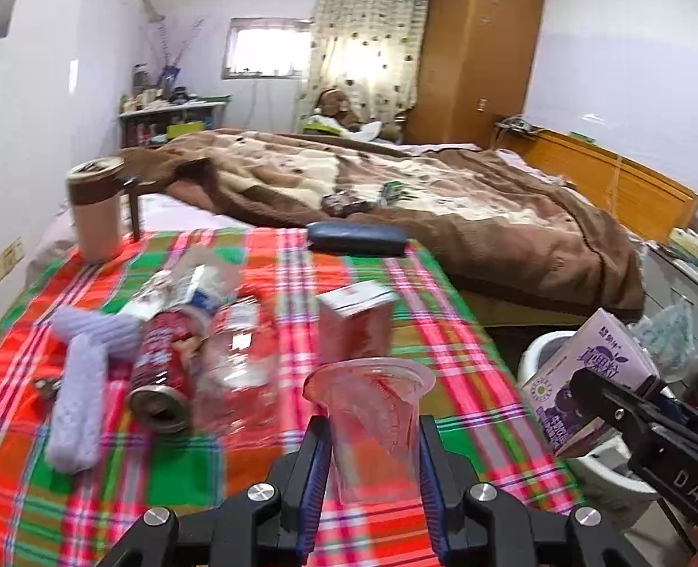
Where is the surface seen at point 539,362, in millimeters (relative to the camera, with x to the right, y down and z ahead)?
(199, 78, 325)

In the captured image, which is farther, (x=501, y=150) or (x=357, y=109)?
(x=357, y=109)

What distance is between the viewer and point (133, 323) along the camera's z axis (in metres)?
0.25

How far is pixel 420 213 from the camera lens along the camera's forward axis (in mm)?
868

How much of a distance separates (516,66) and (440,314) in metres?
2.29

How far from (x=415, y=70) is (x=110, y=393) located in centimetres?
281.7

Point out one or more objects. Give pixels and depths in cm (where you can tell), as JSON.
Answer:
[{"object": "clear plastic cup", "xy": [370, 425]}, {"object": "plaid cloth", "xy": [93, 506], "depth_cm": 14.2}]

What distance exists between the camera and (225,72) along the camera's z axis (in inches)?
86.56

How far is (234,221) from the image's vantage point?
70.5 centimetres

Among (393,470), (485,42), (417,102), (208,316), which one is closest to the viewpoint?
(393,470)

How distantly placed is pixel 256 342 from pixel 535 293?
788 millimetres

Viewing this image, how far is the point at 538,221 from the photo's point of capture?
1.01 meters

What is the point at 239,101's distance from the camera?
233.1 centimetres

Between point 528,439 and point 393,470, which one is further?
point 528,439

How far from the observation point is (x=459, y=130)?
6.511 ft

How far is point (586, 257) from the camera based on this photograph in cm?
85.2

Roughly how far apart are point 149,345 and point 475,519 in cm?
22.7

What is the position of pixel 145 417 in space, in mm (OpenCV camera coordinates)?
(-139, 84, 196)
